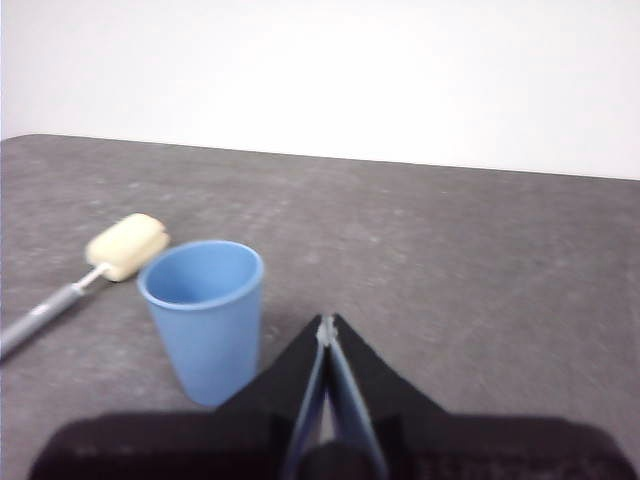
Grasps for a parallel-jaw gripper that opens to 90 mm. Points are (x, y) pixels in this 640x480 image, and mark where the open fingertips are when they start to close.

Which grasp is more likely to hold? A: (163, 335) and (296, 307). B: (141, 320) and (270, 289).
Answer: B

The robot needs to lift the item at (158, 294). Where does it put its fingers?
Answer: [[141, 317], [270, 289]]

